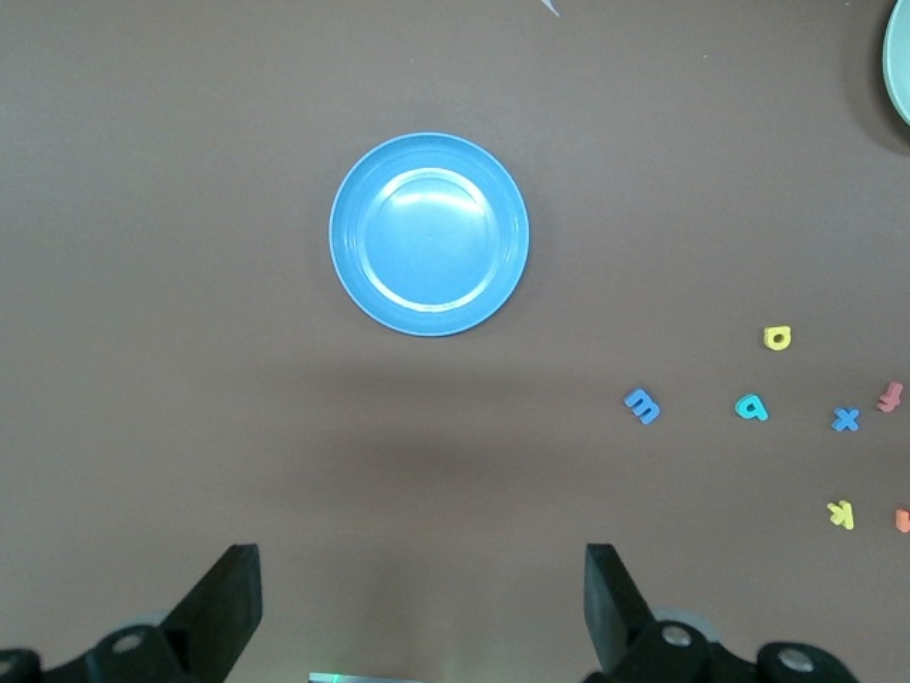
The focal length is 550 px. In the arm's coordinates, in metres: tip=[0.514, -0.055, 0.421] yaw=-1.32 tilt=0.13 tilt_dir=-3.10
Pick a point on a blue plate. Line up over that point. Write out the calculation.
Blue plate: at (428, 226)
Spot straight below the gripper: (459, 323)
Error right in the image ≈ -0.030 m
Error up in the image ≈ 0.097 m
Image right, in the arm's axes = (cos(yaw), sin(yaw)) = (cos(-1.32), sin(-1.32)) = (0.248, -0.969)
Image up, in the arm's axes = (-sin(yaw), cos(yaw)) = (0.969, 0.248)
Move = error right · image right + error up · image up = -0.030 · (0.248, -0.969) + 0.097 · (0.969, 0.248) = (0.087, 0.053) m
Goal = tip + move = (0.514, -0.055) + (0.087, 0.053) = (0.601, -0.002) m
Distance to move = √(0.087² + 0.053²) = 0.102 m
Lined up before the move (within 0.02 m)? 0.102 ≥ 0.02, so no
